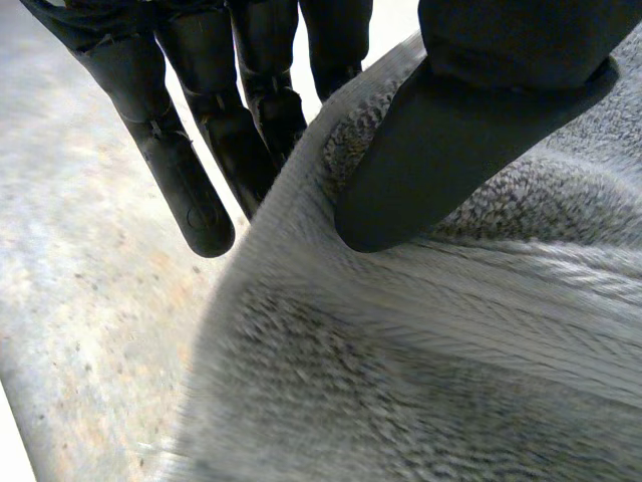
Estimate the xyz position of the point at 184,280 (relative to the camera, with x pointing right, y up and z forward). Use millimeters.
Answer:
(-205, -54, 584)

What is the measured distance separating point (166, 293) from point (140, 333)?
0.212 feet

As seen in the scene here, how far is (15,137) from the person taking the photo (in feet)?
2.399

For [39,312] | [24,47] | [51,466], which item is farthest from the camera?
[24,47]

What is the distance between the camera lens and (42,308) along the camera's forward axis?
1.903 ft

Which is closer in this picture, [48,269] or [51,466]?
[51,466]

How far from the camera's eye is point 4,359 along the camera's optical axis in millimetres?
549

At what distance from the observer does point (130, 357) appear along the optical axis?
541 millimetres

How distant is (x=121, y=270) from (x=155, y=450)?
0.263 m

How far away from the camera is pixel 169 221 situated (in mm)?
630

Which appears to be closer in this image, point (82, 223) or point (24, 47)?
point (82, 223)

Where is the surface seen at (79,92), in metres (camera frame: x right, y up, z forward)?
(-0.478, 0.299, 0.770)

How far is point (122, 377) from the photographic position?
0.530m

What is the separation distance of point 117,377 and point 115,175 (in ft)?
1.127

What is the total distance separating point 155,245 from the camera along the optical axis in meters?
0.612

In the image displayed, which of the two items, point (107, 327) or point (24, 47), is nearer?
point (107, 327)

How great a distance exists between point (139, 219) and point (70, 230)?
11.6 centimetres

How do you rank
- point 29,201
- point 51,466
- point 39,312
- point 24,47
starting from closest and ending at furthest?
point 51,466 → point 39,312 → point 29,201 → point 24,47

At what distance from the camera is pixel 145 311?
22.34 inches

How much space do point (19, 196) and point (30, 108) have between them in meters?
0.207

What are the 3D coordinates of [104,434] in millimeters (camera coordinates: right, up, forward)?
(-279, -244, 501)

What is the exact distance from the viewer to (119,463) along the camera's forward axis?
1.594 ft

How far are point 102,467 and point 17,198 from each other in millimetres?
474
